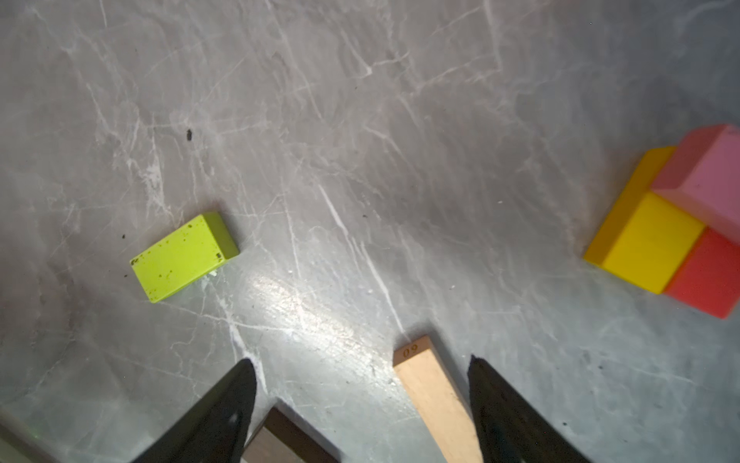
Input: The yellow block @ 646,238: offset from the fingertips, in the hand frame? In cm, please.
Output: Head 13.7 cm to the right, 2.6 cm up and 4.5 cm forward.
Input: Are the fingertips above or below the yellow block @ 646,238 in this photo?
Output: In the photo, the fingertips are below the yellow block @ 646,238.
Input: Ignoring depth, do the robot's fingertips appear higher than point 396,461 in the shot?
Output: Yes.
